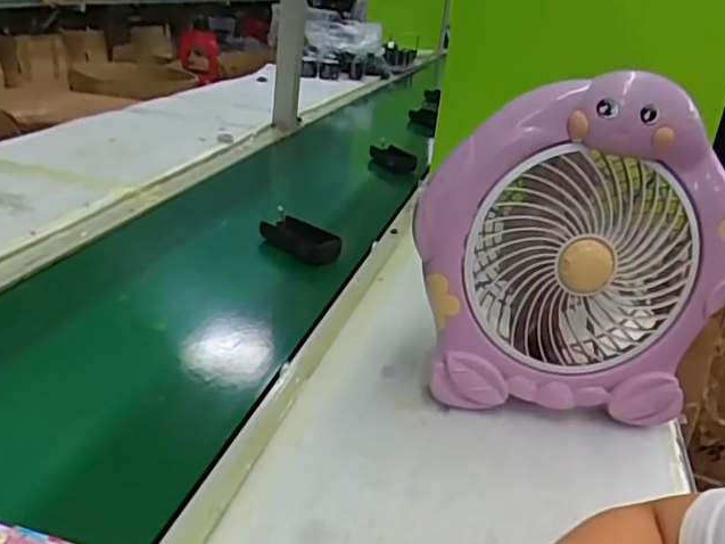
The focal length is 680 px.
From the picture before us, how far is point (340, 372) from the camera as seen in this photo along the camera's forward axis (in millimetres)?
588

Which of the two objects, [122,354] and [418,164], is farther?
[418,164]

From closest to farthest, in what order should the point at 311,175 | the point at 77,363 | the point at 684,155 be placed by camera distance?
the point at 684,155 < the point at 77,363 < the point at 311,175

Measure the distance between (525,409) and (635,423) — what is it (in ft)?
0.305

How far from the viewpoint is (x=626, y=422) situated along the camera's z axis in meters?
0.555

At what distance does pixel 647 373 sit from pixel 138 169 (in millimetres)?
835

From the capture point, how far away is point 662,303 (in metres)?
0.543

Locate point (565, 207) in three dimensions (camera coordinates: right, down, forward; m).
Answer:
(0.155, -0.049, 0.519)

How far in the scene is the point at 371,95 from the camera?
199.8 centimetres

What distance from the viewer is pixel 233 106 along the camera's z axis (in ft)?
4.825

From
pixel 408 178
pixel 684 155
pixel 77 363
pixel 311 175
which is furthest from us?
pixel 311 175

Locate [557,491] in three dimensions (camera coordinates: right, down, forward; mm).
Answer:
(139, 156, 483)

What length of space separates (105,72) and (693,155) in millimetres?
2598

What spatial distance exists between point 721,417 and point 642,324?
81.2 cm

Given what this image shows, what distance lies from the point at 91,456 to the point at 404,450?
354mm

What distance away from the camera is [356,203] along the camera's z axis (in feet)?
3.834

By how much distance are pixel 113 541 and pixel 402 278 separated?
0.404 meters

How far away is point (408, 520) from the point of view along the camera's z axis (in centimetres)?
43.1

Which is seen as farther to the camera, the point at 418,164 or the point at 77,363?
the point at 418,164

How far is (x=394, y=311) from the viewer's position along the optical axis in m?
0.700

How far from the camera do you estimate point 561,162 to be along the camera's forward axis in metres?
0.512

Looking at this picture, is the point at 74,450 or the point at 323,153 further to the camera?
the point at 323,153

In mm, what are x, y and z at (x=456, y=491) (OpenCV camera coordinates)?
(64, 148, 460)
